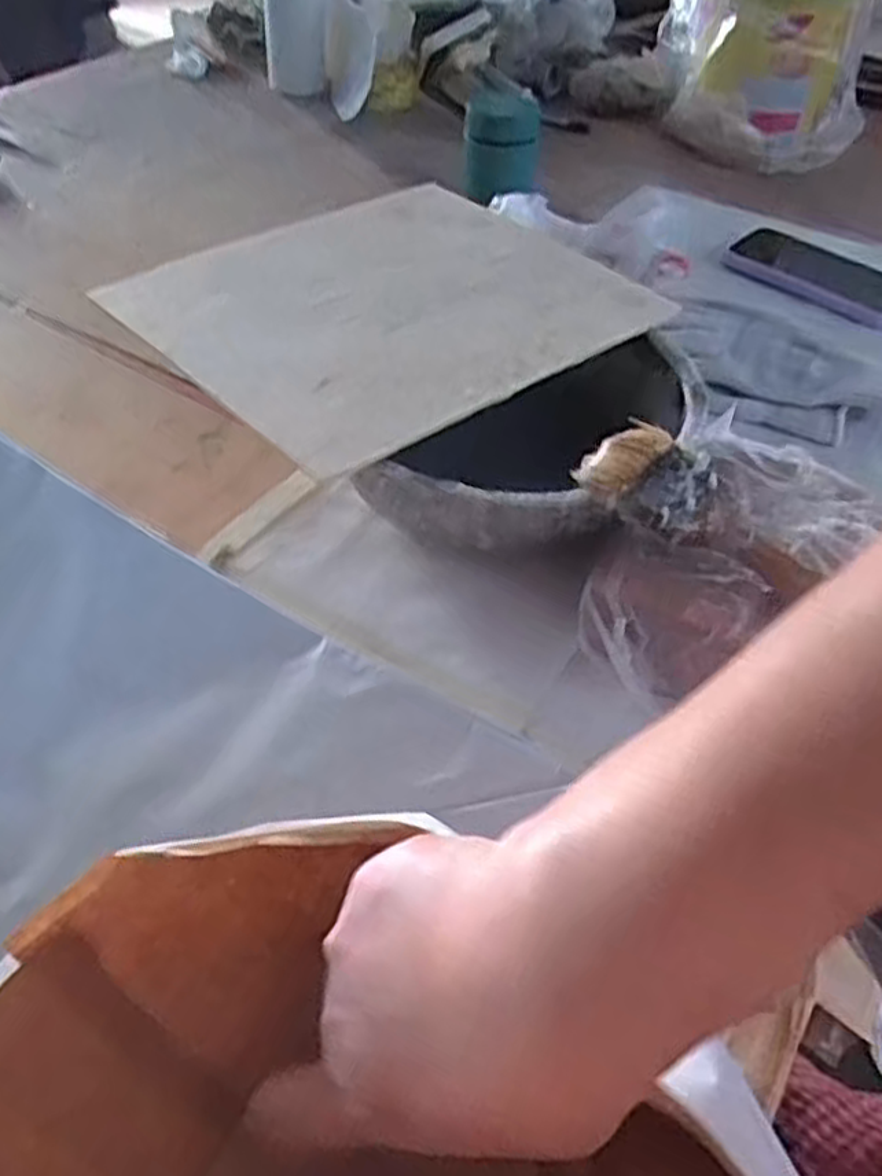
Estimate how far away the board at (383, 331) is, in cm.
56.9
